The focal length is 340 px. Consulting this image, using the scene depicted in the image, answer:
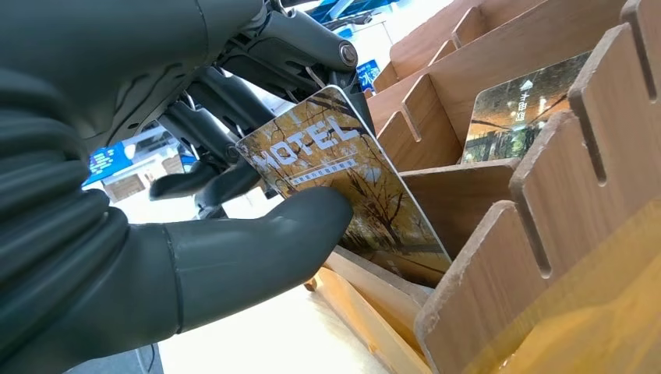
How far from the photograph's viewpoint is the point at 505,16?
7.09 inches

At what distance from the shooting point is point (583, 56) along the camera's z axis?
126mm

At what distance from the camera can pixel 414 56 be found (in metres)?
0.24

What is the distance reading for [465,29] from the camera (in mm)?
193

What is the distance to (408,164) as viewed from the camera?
0.18 metres

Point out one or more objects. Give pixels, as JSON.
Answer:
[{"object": "room key card", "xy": [342, 174]}, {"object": "organizer", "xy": [499, 257]}]

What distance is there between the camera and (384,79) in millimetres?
267
